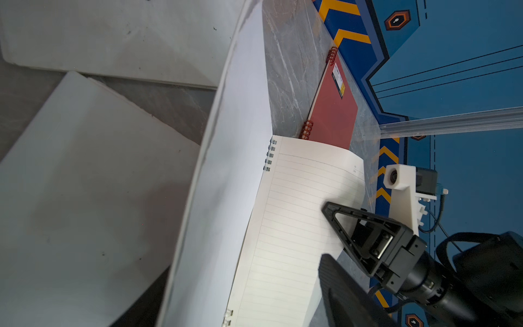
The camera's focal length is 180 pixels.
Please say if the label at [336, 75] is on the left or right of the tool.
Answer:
right
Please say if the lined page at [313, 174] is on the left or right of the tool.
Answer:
right
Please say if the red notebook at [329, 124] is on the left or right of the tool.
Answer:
right
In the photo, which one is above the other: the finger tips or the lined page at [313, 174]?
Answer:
the lined page at [313, 174]
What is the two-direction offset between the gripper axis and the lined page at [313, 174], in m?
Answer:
right: 0.078m and down: 0.039m
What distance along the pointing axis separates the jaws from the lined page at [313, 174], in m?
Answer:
0.151m
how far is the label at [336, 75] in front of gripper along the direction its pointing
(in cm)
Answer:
39.6cm
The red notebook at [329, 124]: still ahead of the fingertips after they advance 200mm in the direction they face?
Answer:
yes
